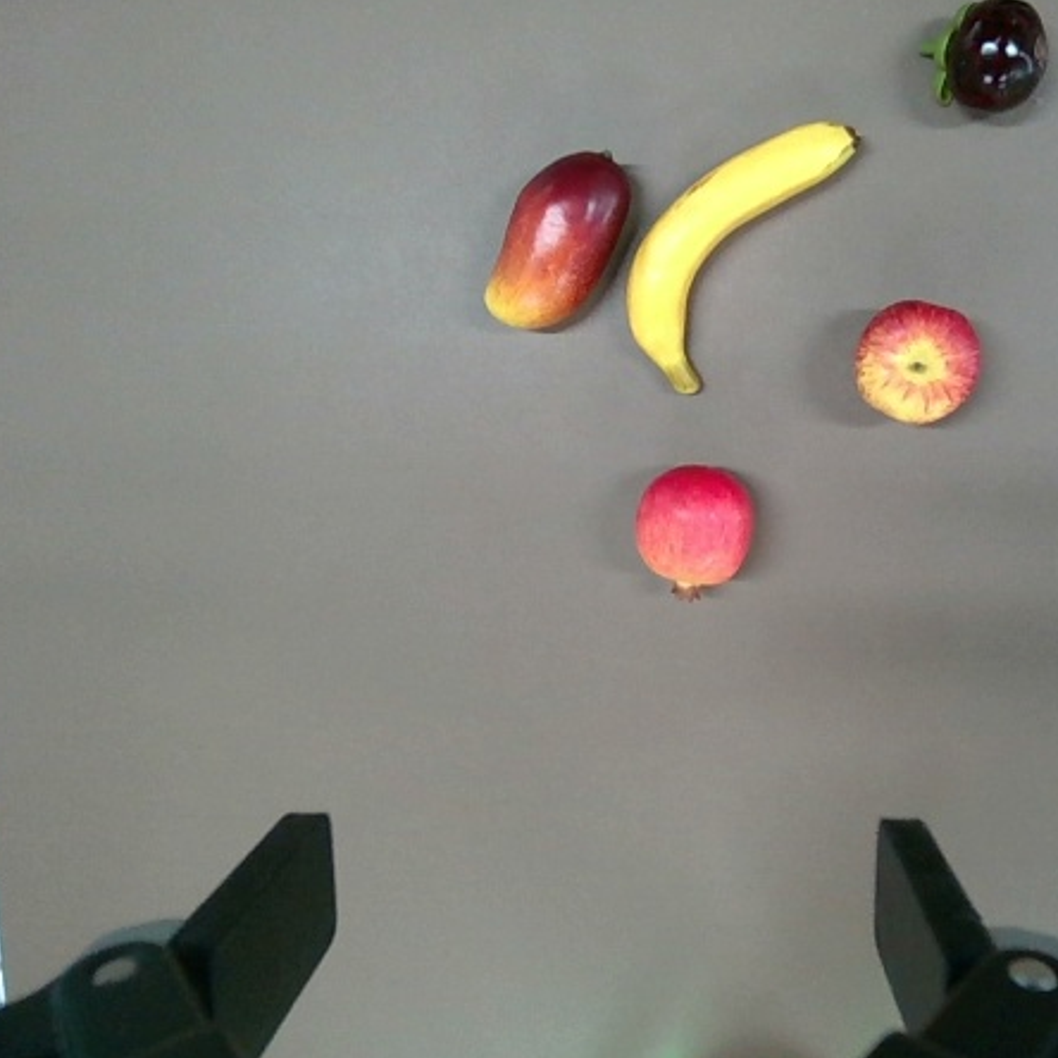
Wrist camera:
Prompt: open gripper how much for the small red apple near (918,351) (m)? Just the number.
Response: 0.070

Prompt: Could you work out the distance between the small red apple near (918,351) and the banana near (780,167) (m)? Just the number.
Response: 0.140

